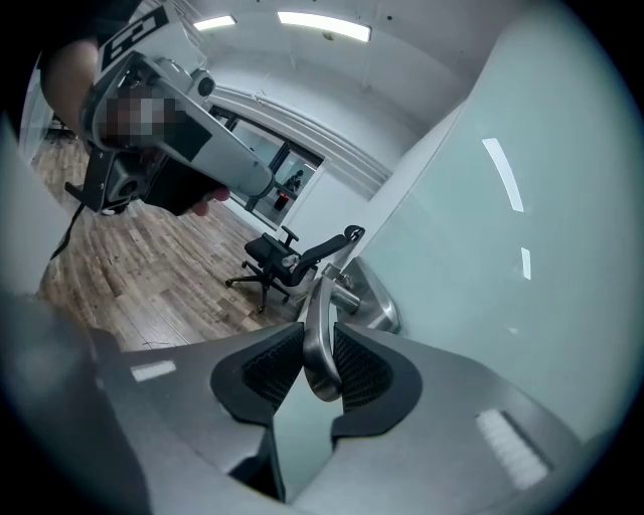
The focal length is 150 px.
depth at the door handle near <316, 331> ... 3.9 inches
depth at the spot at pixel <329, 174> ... 86.6 inches
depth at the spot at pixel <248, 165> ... 3.3 inches
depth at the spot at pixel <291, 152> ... 89.2 inches
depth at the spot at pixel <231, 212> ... 87.2 inches
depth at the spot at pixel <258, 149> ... 90.9 inches
